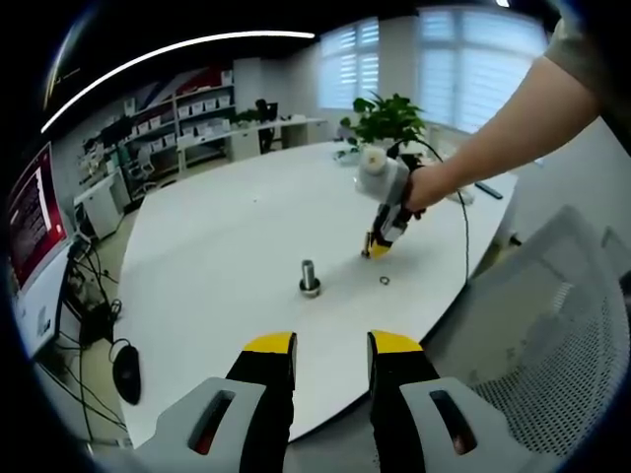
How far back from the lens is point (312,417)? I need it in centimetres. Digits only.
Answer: 18.9
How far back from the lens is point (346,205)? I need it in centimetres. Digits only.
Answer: 60.5
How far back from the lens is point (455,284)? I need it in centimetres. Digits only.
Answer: 35.8
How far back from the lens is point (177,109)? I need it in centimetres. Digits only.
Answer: 314.4
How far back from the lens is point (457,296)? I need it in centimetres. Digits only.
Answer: 33.5
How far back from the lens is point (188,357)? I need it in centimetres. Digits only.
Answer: 23.6
